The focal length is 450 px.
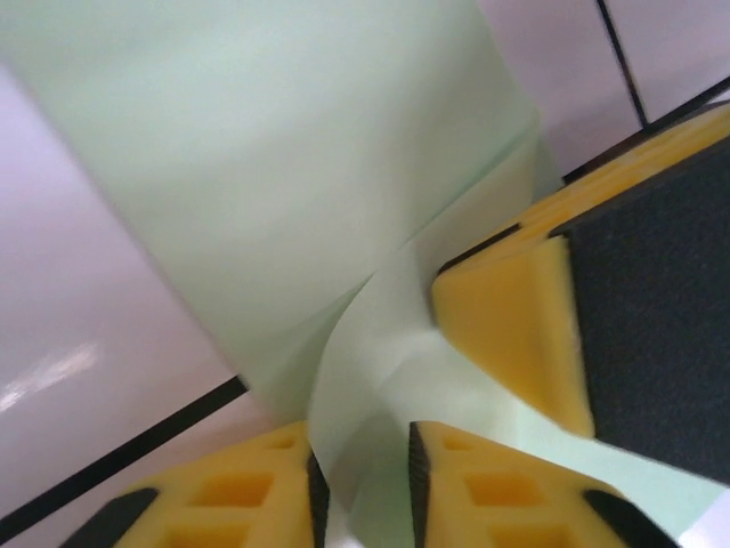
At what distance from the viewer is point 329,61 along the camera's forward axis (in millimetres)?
97

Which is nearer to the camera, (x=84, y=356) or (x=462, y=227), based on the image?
(x=84, y=356)

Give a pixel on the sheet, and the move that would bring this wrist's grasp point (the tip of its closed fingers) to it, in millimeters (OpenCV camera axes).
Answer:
[264,171], offset (-21, -55, -2)

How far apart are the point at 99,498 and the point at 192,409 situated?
2.1 cm

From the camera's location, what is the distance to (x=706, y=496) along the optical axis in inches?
5.53

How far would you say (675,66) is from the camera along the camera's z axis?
0.14 metres

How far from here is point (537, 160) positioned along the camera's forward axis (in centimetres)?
11.8

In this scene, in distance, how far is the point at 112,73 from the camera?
0.267 ft

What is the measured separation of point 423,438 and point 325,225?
47 millimetres

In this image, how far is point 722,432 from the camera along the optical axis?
0.207 feet

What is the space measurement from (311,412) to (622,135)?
0.12 m

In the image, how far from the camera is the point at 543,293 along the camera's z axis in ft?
0.23

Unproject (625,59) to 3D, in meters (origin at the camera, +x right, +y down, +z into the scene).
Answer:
(0.077, -0.063, 0.130)

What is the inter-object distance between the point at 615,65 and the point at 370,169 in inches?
3.34

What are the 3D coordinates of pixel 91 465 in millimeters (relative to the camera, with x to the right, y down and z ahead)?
(-49, 34, 80)

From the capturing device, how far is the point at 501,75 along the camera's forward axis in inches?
4.47

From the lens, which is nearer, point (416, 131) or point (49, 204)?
point (49, 204)
